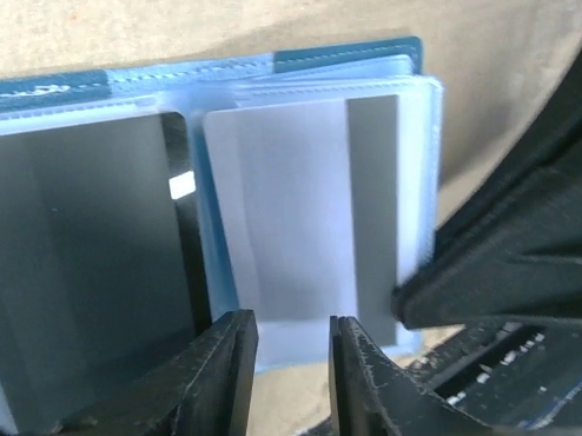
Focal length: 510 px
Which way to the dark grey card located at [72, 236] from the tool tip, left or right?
Left
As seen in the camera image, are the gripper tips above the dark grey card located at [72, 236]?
No
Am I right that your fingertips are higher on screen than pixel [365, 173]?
No
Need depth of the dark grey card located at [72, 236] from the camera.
About 125 mm
